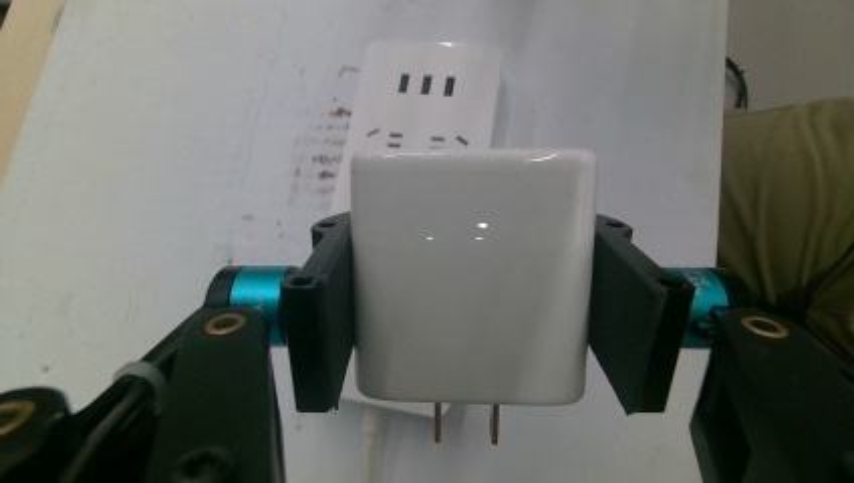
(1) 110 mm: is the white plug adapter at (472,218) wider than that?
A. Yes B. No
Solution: B
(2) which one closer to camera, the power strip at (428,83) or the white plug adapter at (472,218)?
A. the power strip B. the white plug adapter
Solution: B
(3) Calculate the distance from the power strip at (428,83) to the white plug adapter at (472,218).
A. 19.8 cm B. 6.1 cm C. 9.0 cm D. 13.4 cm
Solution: A
